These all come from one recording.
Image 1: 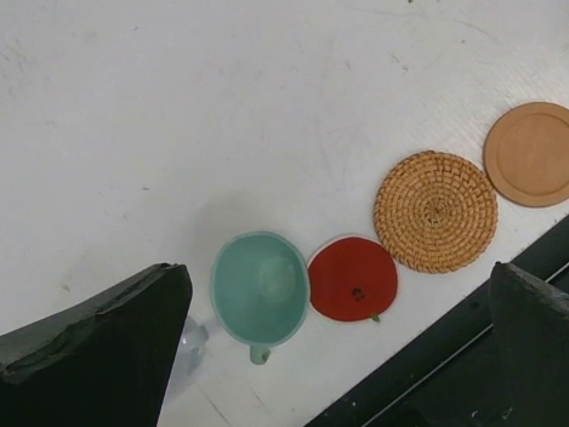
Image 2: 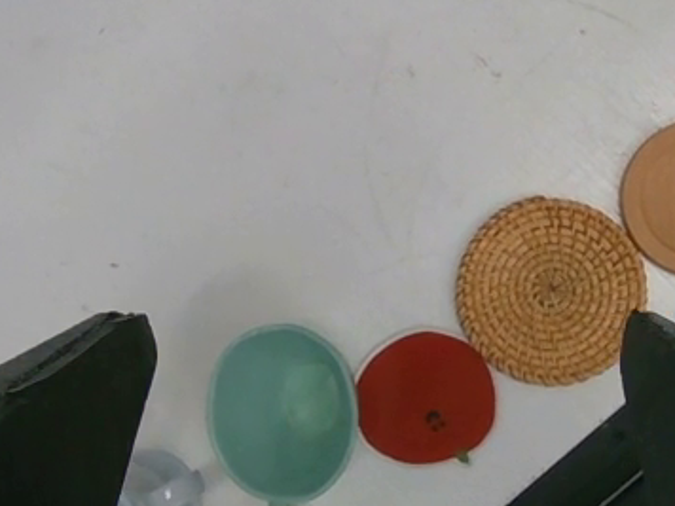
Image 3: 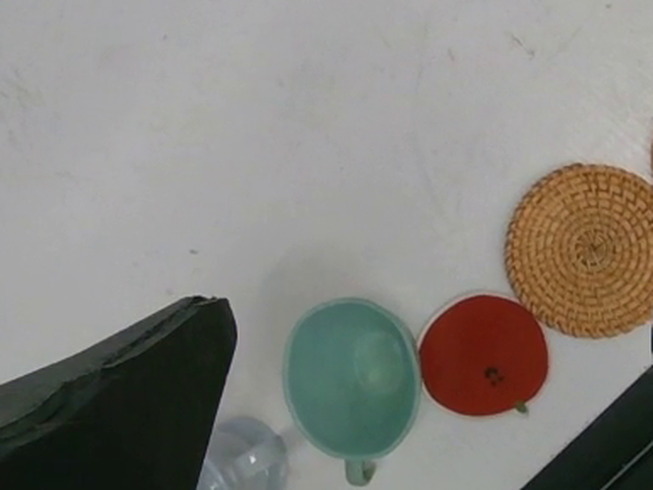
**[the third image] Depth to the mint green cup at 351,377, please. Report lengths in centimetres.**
49.4

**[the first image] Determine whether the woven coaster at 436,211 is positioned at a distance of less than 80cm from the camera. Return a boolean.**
True

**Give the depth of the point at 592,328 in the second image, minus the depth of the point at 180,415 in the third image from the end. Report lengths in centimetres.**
-7.2

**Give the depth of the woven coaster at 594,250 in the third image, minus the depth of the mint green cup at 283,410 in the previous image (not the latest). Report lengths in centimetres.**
-7.1

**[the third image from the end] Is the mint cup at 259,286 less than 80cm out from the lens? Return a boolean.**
True

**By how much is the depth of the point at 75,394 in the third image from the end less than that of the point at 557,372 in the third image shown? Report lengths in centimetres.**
35.8

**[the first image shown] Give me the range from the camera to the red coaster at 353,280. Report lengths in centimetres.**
48.0

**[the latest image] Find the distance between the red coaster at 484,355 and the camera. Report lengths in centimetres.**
46.8

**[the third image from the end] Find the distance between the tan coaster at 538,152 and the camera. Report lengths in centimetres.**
43.0

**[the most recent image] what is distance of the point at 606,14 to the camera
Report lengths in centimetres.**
43.4

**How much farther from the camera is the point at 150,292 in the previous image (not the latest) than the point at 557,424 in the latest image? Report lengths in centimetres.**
9.0

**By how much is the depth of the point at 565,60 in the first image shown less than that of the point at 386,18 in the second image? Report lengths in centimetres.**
7.7

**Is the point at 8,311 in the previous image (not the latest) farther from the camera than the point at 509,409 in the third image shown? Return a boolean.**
True

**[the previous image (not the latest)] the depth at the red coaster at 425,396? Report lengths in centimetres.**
48.9

